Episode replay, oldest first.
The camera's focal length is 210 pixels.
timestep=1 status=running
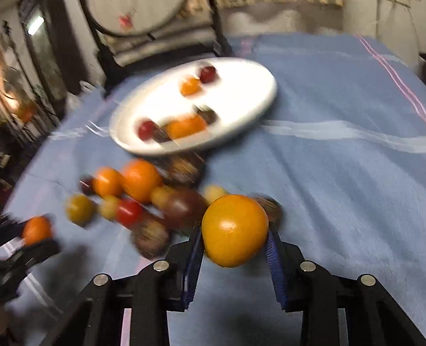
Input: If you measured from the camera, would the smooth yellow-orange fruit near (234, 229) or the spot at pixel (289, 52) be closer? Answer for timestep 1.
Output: smooth yellow-orange fruit near (234, 229)
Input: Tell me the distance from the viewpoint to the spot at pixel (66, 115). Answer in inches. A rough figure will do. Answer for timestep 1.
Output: 42
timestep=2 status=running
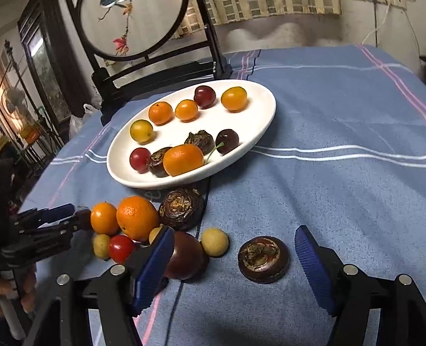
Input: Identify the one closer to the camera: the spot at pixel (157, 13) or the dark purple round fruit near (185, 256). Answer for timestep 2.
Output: dark purple round fruit near (185, 256)
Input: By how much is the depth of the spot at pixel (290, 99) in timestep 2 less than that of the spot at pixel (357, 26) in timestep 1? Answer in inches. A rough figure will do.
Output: 14
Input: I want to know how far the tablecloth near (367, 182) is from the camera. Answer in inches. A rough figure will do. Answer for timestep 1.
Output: 6
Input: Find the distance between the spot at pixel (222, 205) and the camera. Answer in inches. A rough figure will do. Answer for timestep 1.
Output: 4
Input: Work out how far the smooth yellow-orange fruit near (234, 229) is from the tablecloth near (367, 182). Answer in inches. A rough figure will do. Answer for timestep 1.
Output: 6
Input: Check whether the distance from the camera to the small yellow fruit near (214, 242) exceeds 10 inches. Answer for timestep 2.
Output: no
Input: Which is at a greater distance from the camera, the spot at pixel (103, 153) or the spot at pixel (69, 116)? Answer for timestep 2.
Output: spot at pixel (69, 116)
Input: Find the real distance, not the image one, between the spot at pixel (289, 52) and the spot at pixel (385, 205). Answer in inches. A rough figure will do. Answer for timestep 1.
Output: 16
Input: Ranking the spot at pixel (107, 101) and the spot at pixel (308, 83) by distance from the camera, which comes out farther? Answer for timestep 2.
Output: spot at pixel (107, 101)
